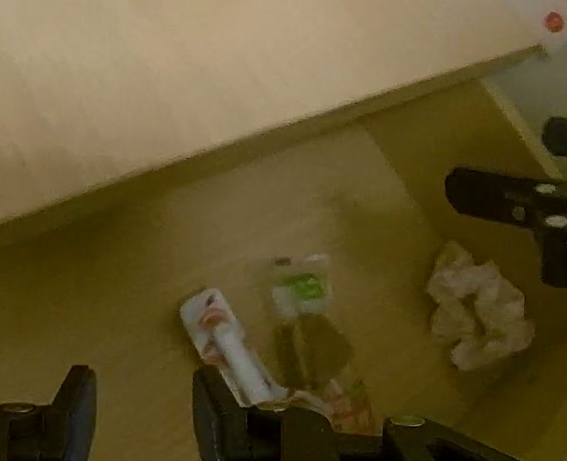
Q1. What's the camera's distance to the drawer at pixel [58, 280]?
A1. 10.3 in

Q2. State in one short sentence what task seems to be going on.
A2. The robot seems to be picking up or putting down packaged items in a drawer.

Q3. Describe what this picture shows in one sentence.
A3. Black gripper parts reach over an open wooden drawer that holds two long packaged items and a crumpled pale wad, with a light wooden surface above it.

